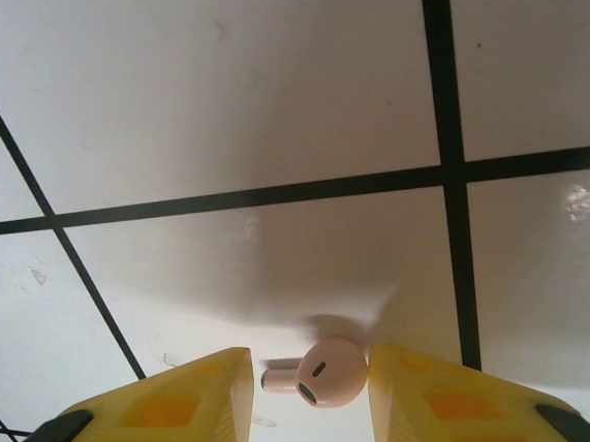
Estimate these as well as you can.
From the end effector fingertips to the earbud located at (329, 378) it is 0.5 cm.
